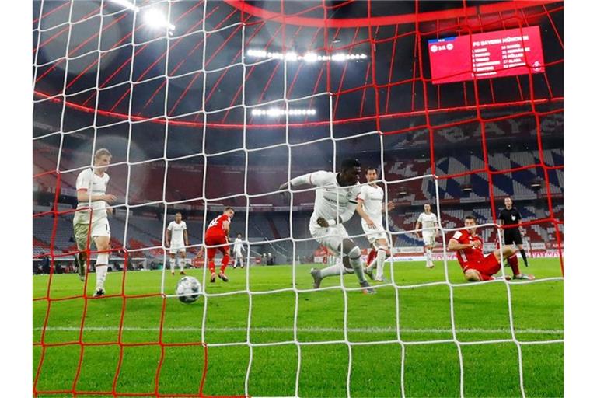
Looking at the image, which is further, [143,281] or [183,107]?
[183,107]

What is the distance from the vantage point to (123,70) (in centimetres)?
1641

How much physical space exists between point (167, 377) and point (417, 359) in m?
1.56

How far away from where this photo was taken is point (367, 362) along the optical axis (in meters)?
3.01

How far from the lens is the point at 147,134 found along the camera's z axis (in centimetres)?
2117

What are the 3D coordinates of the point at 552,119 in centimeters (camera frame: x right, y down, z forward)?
(1096, -344, 2028)

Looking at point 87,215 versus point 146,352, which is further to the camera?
point 87,215

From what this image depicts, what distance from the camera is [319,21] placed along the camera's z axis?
1184cm

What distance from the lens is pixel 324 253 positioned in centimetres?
1752

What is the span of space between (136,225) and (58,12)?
29.2 feet

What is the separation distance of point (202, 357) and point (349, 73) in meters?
16.5

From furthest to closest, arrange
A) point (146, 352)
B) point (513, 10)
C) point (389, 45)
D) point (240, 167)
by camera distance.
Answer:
1. point (240, 167)
2. point (389, 45)
3. point (513, 10)
4. point (146, 352)

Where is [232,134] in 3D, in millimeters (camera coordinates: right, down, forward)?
(-3113, -3003, 22000)

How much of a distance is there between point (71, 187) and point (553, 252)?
61.6ft

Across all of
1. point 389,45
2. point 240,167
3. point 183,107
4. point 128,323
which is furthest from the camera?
point 240,167

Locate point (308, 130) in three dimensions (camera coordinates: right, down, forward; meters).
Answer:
(0.50, -3.21, 22.17)

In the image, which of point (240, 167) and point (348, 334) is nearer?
point (348, 334)

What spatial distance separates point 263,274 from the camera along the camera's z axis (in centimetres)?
1117

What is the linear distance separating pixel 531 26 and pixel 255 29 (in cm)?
884

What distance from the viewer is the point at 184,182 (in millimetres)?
22828

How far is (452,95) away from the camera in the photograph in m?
19.0

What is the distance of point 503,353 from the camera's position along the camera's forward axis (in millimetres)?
3061

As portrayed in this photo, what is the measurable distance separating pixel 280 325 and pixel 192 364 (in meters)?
1.21
